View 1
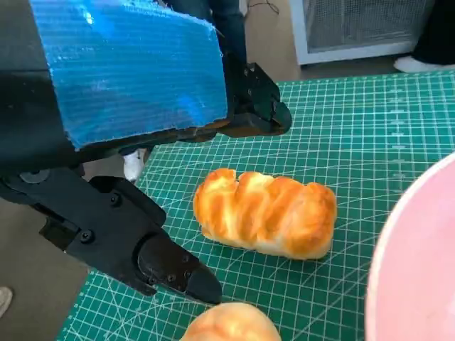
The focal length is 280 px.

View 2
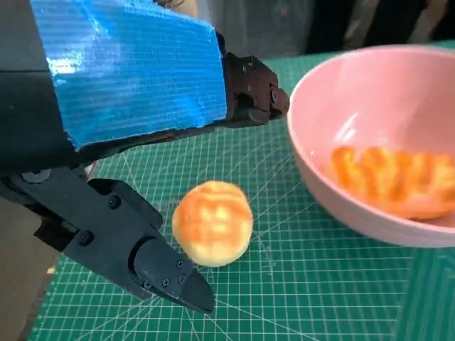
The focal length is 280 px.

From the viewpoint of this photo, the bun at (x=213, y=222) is 0.235 m away.
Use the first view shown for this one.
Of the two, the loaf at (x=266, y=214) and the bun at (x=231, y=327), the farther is the loaf.
